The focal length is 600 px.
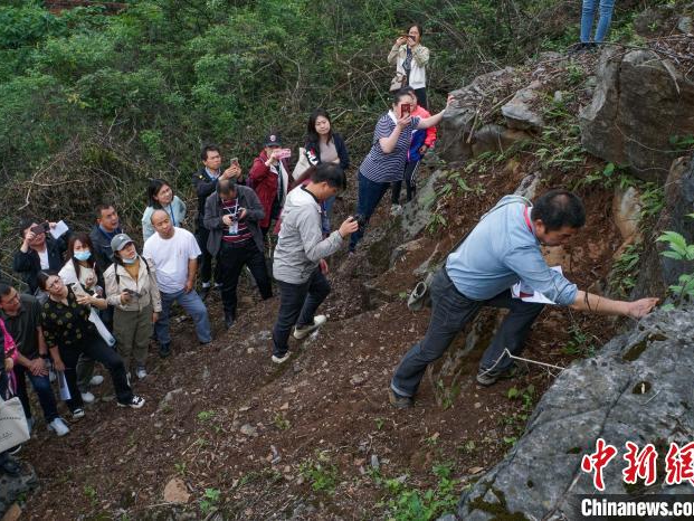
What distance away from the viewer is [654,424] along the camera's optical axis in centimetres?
262

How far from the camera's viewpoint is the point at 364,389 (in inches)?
194

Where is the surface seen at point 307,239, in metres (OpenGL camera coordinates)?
(-0.33, 0.17, -4.99)

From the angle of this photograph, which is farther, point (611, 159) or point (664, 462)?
point (611, 159)

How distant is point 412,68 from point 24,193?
20.6ft

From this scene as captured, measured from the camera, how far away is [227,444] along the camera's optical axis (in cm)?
506

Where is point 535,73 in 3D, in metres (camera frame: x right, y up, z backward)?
(2.17, 2.15, -6.92)

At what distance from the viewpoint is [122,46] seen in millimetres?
11680

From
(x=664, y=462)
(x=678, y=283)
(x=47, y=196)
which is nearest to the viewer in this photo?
(x=664, y=462)

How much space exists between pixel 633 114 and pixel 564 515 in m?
3.49

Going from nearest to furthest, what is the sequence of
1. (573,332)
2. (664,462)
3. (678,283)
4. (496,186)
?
(664,462), (678,283), (573,332), (496,186)

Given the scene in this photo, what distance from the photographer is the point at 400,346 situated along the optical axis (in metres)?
5.36

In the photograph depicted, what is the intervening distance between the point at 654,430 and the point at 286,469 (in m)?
2.73

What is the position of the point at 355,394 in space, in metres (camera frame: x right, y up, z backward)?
(0.07, -1.10, -4.92)

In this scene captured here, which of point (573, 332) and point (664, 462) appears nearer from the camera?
point (664, 462)

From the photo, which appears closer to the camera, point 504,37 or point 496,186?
point 496,186

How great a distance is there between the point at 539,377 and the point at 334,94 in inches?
305

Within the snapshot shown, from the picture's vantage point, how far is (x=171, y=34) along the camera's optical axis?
38.8 feet

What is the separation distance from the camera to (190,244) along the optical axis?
261 inches

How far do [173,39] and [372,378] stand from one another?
30.8ft

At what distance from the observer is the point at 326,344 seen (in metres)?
5.81

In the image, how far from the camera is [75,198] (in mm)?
9393

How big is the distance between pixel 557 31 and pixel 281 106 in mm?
4712
